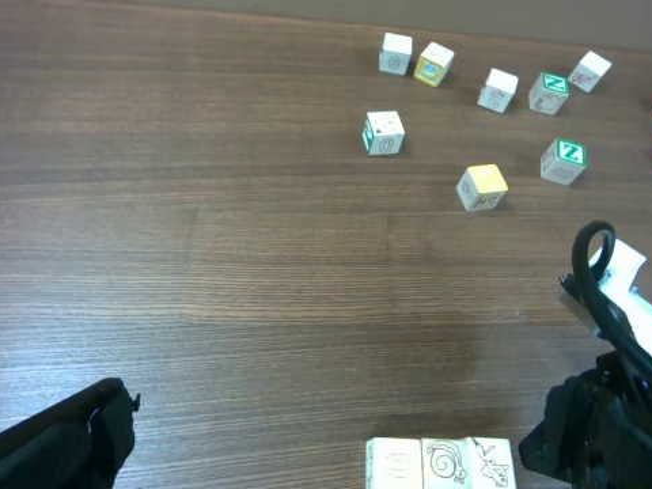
[request] How far does the hand need to go straight ahead to be even with the oval-marked cube at (564, 158)? In cm, please. Number only.
[reply] 34.8
[request] Is the oval-marked cube at (564, 158) leftward or rightward of the gripper?
[reply] right
